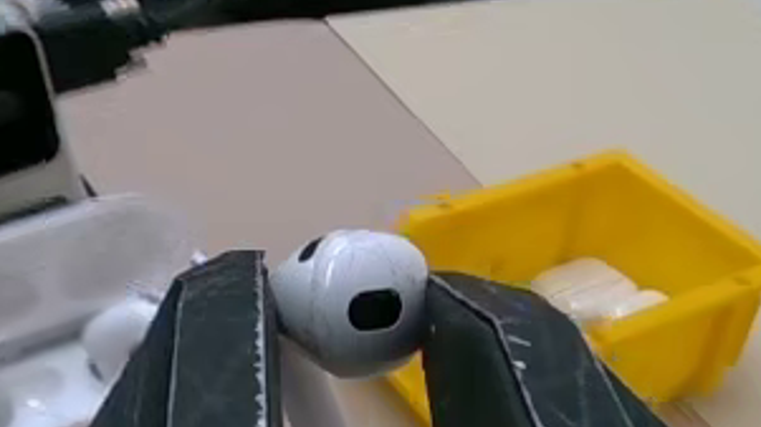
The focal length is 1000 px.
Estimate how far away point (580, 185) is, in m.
0.519
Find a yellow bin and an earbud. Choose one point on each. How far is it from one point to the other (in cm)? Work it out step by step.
Yellow bin: pixel (610, 208), depth ~ 52.5 cm
Earbud: pixel (352, 289), depth ~ 9.7 cm
Difference across the image ~ 16.9 cm
Depth difference = 52.5 - 9.7 = 42.8 cm
Straight-line distance = sqrt(difference across the image**2 + depth difference**2) = sqrt(16.9**2 + 42.8**2) = 46.0 cm
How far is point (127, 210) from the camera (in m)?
0.217
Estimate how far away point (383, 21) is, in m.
0.843
